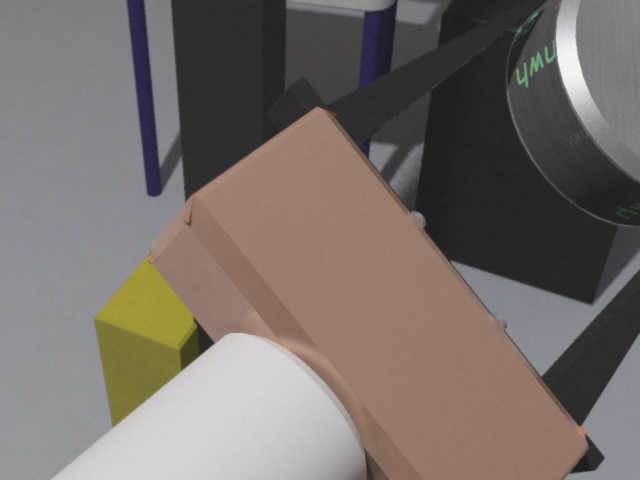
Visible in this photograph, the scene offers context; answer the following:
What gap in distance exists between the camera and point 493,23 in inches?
11.56

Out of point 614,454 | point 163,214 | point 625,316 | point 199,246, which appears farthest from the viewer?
point 163,214

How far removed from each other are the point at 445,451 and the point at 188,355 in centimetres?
92.7

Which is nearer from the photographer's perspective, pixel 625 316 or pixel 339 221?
pixel 339 221

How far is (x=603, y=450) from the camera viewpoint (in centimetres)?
139.0

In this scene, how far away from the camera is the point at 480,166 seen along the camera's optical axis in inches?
59.94

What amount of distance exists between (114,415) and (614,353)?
105.8 centimetres

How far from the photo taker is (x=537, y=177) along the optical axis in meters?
1.491

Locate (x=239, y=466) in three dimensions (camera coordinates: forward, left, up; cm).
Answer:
(20.0, 1.7, -4.8)

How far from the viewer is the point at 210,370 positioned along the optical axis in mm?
217

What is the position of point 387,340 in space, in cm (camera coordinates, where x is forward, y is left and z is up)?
(22.8, -1.6, -2.4)

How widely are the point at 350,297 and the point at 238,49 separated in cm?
65.2

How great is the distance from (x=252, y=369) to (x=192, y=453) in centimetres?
2.4

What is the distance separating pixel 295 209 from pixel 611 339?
107 millimetres

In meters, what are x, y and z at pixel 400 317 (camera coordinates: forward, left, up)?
(0.231, -0.019, -0.019)

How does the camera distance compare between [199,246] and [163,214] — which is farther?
[163,214]

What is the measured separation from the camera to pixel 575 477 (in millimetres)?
1353

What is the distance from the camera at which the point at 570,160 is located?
11.66 inches

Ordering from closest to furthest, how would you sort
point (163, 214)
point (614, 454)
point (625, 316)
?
point (625, 316), point (614, 454), point (163, 214)

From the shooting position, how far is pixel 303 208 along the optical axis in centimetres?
22.9

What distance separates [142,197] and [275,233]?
1.581 m

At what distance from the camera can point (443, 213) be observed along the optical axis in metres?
1.613

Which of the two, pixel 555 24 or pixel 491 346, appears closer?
pixel 491 346
